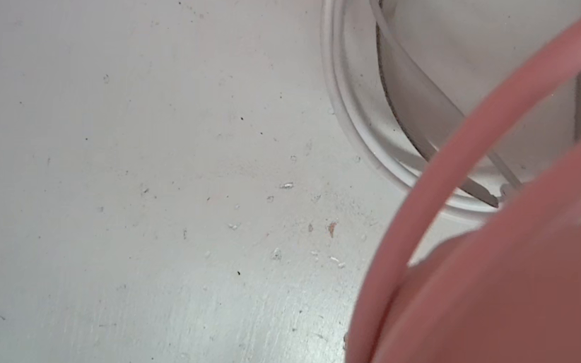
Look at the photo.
depth of pixel [55, 57]	27.8 centimeters
pixel [131, 293] distance to camera	29.8 centimeters
pixel [108, 106] distance to camera	28.0 centimeters
depth at pixel [438, 164]	7.1 centimeters
distance camera to pixel [261, 143]	27.4 centimeters
